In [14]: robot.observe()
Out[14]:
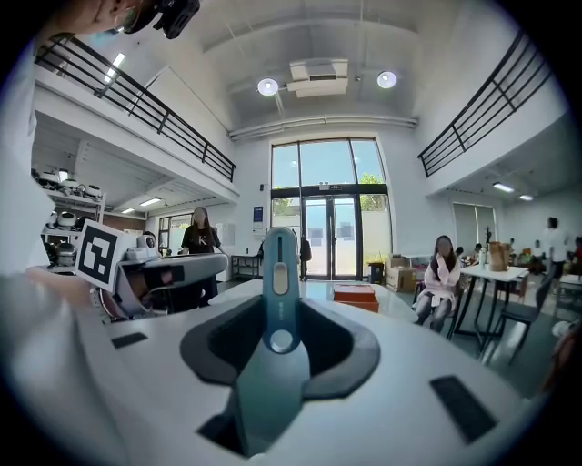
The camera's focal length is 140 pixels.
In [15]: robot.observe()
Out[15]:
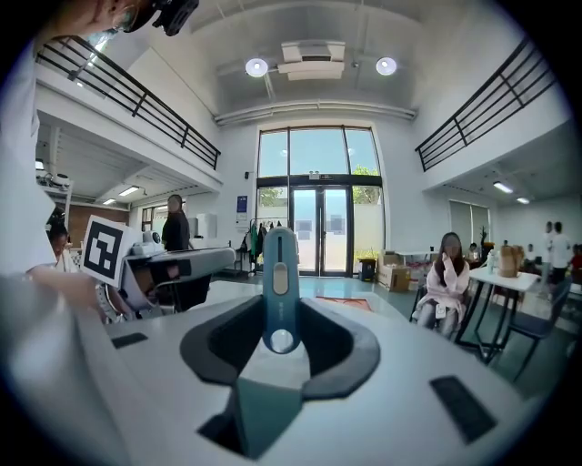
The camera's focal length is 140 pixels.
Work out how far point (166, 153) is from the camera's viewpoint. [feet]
6.0 ft
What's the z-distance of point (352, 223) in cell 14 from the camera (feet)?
11.7 ft
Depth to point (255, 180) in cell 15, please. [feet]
11.6 ft
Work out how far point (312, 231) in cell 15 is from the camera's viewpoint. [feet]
11.5 ft
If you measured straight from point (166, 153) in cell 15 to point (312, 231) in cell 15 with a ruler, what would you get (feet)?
11.8 ft
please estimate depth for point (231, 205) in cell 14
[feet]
13.4 ft
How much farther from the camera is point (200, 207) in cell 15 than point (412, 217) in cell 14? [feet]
2.7 ft
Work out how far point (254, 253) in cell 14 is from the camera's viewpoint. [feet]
12.4 ft
